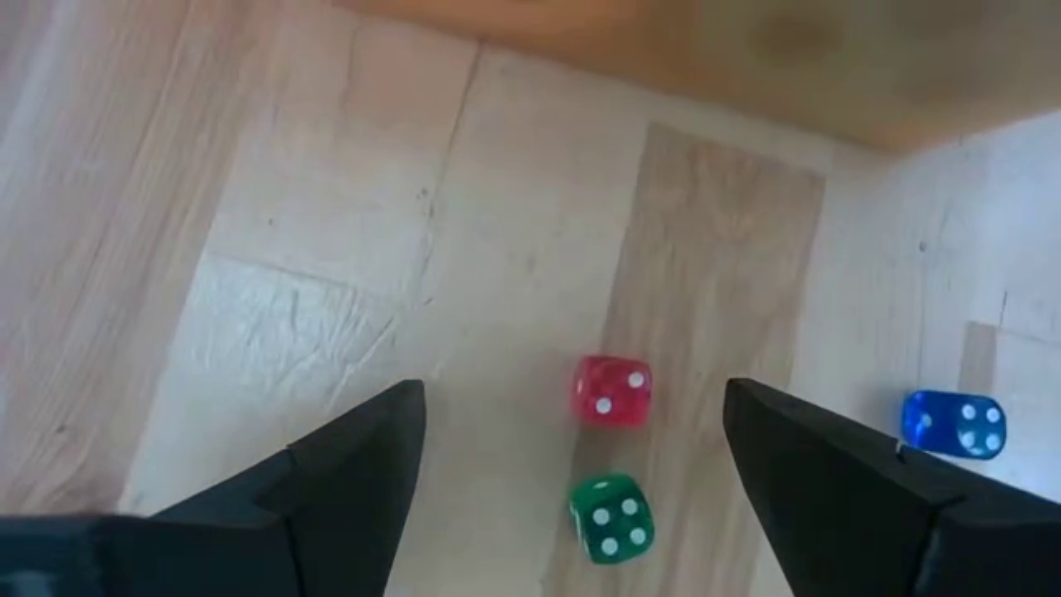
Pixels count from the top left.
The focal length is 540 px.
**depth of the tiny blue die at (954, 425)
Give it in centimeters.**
Approximately 11.6 cm

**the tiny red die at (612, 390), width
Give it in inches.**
Approximately 0.6 in

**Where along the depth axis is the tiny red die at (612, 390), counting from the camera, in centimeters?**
Approximately 10.6 cm

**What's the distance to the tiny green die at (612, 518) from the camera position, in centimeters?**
Approximately 10.4 cm

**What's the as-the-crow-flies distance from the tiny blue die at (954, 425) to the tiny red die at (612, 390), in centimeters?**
Approximately 7.7 cm

